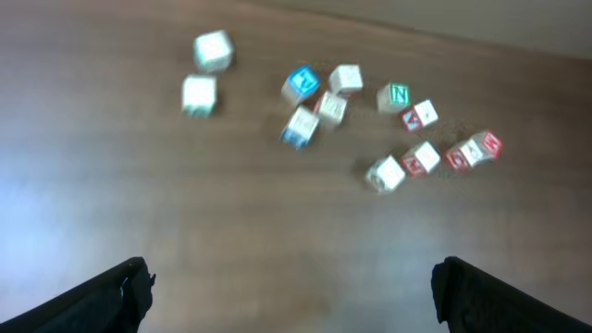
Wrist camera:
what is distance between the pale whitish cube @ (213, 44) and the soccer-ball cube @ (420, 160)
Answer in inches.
11.3 in
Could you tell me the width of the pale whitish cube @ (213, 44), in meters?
0.043 m
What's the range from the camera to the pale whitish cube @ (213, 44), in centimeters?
33.6 cm
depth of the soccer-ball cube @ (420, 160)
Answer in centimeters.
38.2 cm
